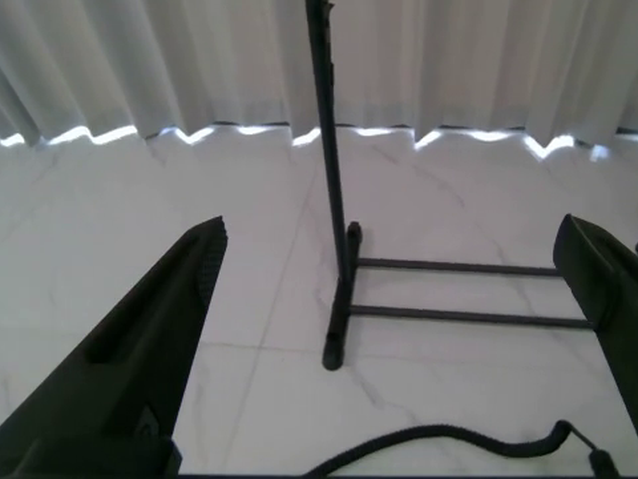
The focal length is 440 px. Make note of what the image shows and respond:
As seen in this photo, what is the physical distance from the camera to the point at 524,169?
1.251 m

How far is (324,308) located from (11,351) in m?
0.669

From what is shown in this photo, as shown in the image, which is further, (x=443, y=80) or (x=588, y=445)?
(x=443, y=80)

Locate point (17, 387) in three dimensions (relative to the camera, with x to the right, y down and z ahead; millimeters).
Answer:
(-589, 293, 889)

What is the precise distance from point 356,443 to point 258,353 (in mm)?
271

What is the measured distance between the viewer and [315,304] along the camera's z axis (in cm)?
96.2

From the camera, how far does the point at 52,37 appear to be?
137.1 cm

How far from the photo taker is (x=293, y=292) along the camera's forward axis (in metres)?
0.996

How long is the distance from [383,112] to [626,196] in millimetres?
776

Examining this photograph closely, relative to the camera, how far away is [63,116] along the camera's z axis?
1575 millimetres

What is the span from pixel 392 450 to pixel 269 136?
112.0cm

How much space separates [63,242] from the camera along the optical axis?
120.3 cm

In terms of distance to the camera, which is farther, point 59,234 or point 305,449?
point 59,234

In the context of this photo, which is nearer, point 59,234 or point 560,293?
point 560,293

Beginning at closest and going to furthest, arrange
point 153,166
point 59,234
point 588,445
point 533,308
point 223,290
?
point 588,445
point 533,308
point 223,290
point 59,234
point 153,166

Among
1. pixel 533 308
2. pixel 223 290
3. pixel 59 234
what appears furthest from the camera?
pixel 59 234

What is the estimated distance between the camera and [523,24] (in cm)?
115.4

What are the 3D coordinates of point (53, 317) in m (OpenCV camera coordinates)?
(-0.593, 0.176, 1.013)

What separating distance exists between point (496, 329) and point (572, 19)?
859 millimetres

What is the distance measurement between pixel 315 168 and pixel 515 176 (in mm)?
606

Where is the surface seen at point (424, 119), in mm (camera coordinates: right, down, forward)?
(344, -387, 1351)

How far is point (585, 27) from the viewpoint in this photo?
1079mm

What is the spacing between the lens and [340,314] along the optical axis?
0.871 meters
